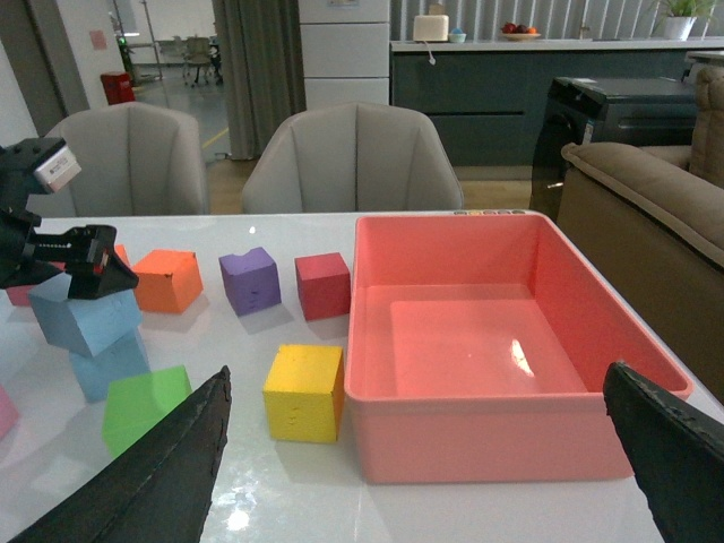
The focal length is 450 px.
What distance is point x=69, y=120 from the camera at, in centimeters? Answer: 105.5 cm
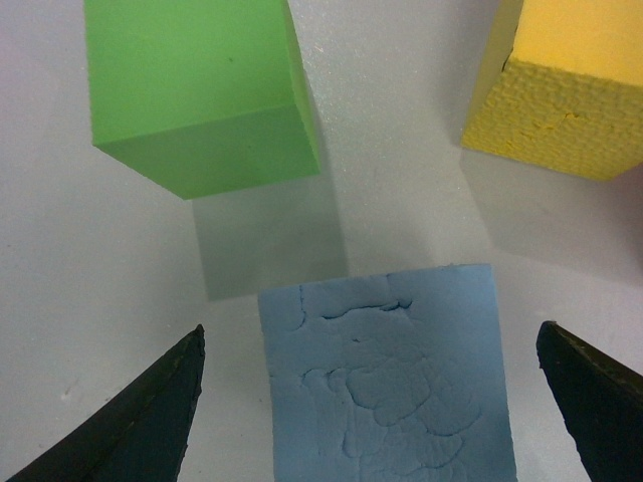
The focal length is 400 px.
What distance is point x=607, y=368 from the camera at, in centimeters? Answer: 8.0 cm
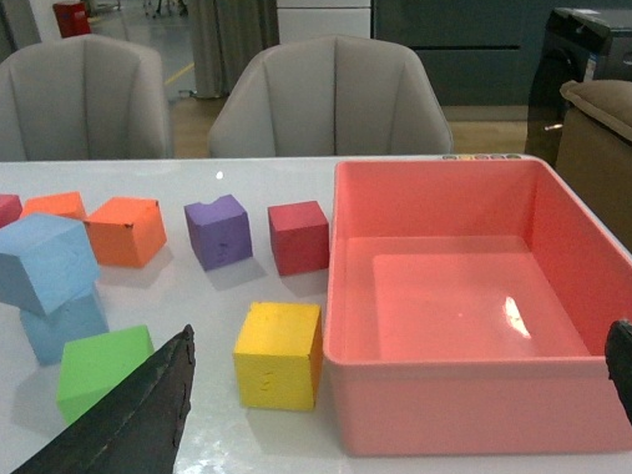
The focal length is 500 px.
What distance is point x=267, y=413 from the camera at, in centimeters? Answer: 41.2 cm
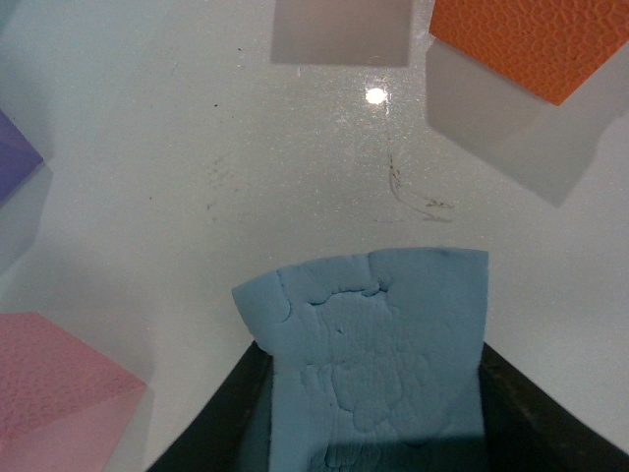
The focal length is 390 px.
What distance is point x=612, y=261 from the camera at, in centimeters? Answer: 14.6 cm
